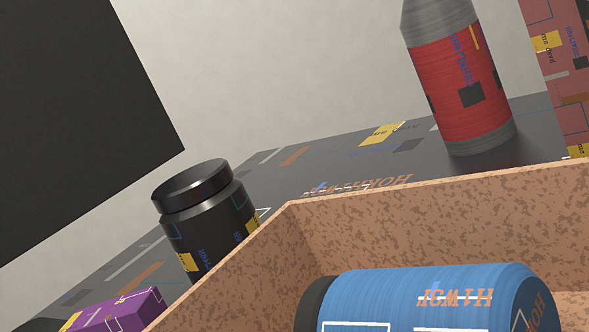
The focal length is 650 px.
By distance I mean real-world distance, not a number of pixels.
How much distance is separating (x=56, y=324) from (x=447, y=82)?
425 mm

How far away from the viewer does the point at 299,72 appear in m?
2.758

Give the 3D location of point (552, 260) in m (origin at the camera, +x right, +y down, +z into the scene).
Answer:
(0.134, 0.049, 0.336)

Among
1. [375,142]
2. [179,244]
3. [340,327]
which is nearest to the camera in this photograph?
[340,327]

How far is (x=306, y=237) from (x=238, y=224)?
5.4 cm

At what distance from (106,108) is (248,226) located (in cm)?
26.7

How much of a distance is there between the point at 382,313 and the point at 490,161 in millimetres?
304

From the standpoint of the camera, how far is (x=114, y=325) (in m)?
0.435

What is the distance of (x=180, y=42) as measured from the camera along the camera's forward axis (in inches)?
101.04

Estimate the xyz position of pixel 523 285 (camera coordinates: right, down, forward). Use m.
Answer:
(0.093, 0.049, 0.264)

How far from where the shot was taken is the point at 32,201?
1.941 ft

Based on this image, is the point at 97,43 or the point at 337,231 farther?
the point at 97,43

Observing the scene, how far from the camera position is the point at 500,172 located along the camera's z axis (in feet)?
1.087

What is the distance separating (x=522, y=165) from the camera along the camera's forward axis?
51.6 cm

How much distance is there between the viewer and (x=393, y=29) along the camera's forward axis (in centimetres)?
289.5

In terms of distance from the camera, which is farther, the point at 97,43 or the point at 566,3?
the point at 97,43

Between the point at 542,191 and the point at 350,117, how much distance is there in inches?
100.74

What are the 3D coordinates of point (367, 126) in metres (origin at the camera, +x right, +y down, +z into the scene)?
(0.326, -0.175, 2.900)

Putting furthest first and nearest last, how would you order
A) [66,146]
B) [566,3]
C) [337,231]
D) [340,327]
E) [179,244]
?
[66,146] → [179,244] → [337,231] → [566,3] → [340,327]

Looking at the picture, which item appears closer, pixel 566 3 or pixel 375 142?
pixel 566 3

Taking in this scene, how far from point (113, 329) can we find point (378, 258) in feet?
0.607

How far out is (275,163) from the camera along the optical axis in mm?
854

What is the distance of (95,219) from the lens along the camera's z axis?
252.3 centimetres
